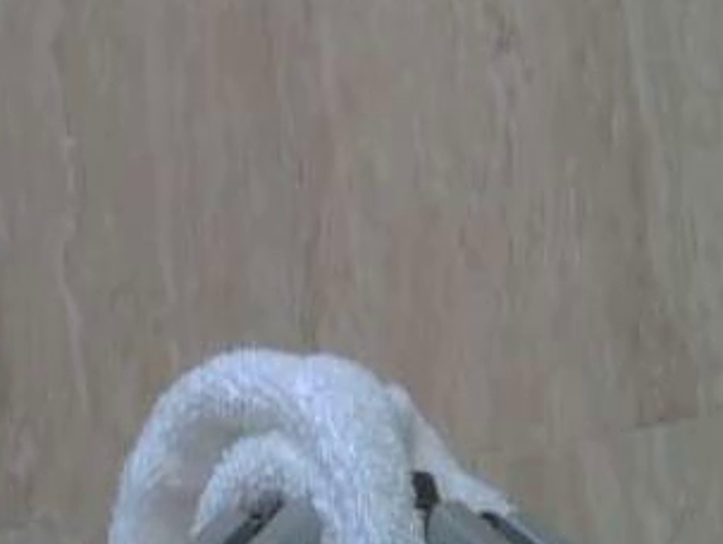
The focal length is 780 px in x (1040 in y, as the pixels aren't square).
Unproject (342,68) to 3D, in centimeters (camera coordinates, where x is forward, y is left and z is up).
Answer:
(35.8, 0.9, 7.1)

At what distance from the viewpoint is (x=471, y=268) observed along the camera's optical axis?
367mm

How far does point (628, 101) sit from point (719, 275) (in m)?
0.076

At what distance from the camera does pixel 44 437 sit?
0.349 m

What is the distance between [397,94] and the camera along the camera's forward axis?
0.361 meters

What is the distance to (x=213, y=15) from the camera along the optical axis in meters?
0.352

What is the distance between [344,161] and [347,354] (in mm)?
67

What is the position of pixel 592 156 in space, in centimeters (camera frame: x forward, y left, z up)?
(37.1, -10.9, 4.1)

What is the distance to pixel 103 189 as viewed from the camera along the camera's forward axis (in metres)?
0.349

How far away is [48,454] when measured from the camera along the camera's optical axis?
0.350m

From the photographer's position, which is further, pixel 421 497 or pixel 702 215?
pixel 702 215

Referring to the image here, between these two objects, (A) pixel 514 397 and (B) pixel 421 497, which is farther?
(A) pixel 514 397

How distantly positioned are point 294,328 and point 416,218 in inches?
2.68

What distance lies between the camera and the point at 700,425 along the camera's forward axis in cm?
38.0

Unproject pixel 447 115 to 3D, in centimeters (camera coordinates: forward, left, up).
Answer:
(36.4, -4.0, 5.5)

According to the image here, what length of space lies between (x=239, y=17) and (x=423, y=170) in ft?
0.328

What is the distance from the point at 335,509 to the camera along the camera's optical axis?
0.164 m

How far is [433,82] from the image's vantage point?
0.363 metres

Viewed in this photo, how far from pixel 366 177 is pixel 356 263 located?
0.099 feet

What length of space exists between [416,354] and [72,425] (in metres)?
0.160

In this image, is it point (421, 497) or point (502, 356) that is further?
point (502, 356)
